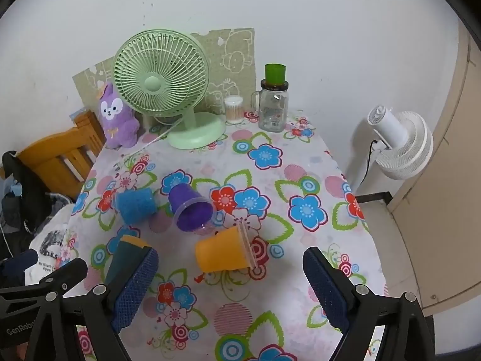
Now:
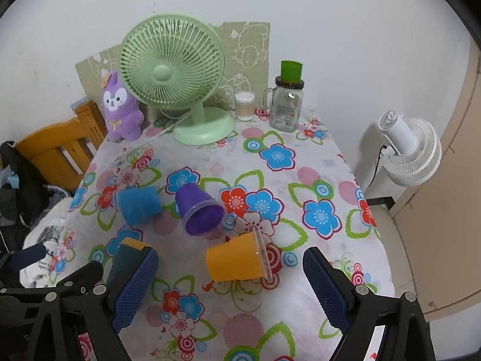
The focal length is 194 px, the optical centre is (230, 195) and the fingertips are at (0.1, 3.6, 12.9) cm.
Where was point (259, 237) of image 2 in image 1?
[243, 230]
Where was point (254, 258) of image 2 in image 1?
[238, 249]
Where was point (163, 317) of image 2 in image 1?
[158, 308]
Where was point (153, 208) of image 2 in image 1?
[149, 209]
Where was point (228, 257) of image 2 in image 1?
[216, 250]
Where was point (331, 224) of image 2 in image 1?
[317, 217]
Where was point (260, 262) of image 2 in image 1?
[244, 253]
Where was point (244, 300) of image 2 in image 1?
[233, 290]
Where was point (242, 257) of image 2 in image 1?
[228, 249]
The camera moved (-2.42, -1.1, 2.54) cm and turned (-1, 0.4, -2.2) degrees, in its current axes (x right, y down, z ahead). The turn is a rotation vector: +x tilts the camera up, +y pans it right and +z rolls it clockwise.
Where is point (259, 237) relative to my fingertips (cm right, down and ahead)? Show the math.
Match in image 1: (243, 230)
Lens distortion: small
With the camera's turn undone = (243, 230) rotated by (1, -0.4, 2.2) degrees = (240, 227)
Shift in x = 240 - 259 = -19 px
Pixels from centre = 240 - 230 = 10 px
Depth = (focal length * move right - pixels from centre * move ahead) / shift = (194 * (-2.42) - 10 * 2.54) / (-19) = (-469.48 - 25.4) / (-19) = -494.88 / (-19) = 26.0 cm
Right of the camera = (x - centre x) * depth / focal length = (259 - 230) * 26.0 / 194 = 3.9 cm
Down from the camera = (y - centre y) * depth / focal length = (237 - 195) * 26.0 / 194 = 5.6 cm
Offset = (right, down, depth) - fingertips = (3.9, 5.6, 26.0) - (0.1, 3.6, 12.9) = (3.8, 2.0, 13.1) cm
Would the fingertips close on that exact spot? no
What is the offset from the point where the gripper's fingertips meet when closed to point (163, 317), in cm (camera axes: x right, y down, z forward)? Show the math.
Match in image 1: (158, 308)
Lens distortion: too large to triangulate
Depth ≈ 24.4 cm
Right of the camera ≈ -10.4 cm
Down from the camera ≈ 18.8 cm
Offset = (right, down, depth) - fingertips = (-10.4, 18.8, 24.4) - (0.1, 3.6, 12.9) = (-10.5, 15.2, 11.5) cm
Would the fingertips close on that exact spot? no
